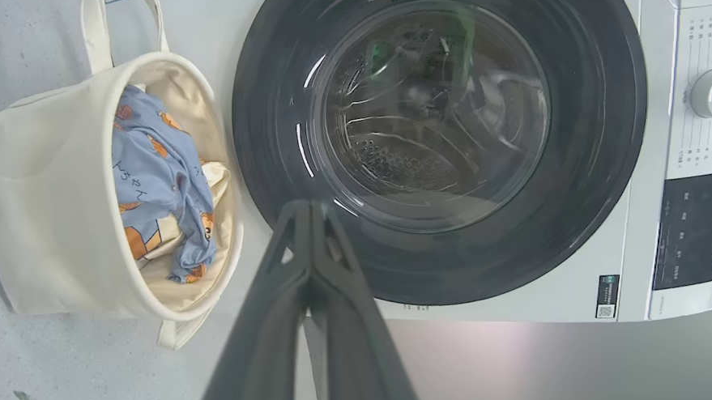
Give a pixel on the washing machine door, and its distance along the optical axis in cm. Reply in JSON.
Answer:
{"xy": [440, 104], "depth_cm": 53.8}

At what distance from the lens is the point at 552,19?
0.45 meters

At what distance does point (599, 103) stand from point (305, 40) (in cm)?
35.2

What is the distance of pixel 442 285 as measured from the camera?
0.56 metres

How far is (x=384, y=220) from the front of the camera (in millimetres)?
572

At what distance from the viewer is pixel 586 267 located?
569 mm

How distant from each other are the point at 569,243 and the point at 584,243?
0.058 ft

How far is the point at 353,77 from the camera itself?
540mm

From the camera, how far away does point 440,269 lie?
559 mm

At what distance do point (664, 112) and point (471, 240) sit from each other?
0.27 meters

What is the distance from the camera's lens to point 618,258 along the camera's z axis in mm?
560

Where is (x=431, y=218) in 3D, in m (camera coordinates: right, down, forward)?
(0.101, 0.025, 0.561)

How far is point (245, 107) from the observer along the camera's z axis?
50.1cm

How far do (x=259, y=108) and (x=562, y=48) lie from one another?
1.207 feet

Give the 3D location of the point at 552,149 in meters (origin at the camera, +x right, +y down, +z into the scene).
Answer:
(0.236, -0.061, 0.499)
